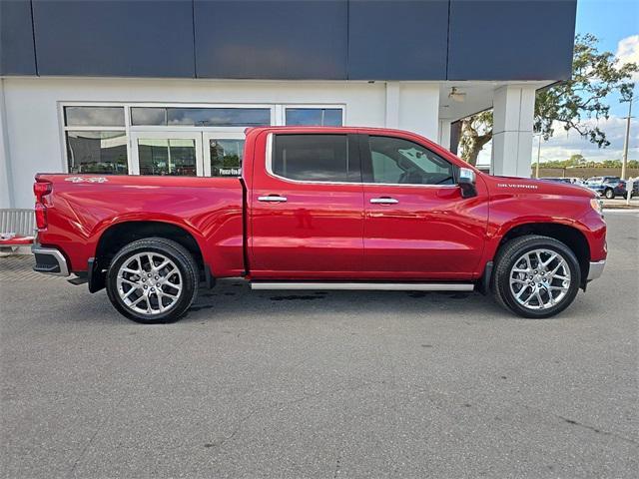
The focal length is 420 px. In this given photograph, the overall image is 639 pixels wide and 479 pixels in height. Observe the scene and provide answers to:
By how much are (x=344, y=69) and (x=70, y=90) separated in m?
5.84

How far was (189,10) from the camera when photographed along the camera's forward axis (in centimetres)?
812

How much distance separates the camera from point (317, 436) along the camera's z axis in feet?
8.13

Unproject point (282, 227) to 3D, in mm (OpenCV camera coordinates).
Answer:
(-386, -129, 4293)

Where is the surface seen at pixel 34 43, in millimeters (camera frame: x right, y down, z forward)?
(-5651, -3889, 8250)

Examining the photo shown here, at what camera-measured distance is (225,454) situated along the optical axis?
2320 mm

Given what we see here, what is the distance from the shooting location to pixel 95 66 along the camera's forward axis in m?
8.29

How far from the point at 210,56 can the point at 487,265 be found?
6789 mm

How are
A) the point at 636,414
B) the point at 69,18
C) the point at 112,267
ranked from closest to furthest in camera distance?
the point at 636,414, the point at 112,267, the point at 69,18

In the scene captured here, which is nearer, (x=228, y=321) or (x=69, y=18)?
(x=228, y=321)

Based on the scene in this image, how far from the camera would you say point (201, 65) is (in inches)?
328

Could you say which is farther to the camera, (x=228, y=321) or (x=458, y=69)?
(x=458, y=69)

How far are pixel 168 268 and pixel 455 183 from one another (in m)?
3.15

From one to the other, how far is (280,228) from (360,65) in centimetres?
554

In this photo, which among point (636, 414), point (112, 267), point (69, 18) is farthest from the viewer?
point (69, 18)

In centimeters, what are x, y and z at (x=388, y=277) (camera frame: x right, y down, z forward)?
(76, 42, 454)

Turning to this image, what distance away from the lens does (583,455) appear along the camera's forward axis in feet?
7.61

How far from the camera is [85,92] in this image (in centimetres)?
888

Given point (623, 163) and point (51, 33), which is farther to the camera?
point (623, 163)

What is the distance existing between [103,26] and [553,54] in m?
9.02

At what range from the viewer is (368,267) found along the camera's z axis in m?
4.44

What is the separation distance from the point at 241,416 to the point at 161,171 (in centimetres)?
778

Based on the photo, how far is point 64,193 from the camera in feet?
13.7
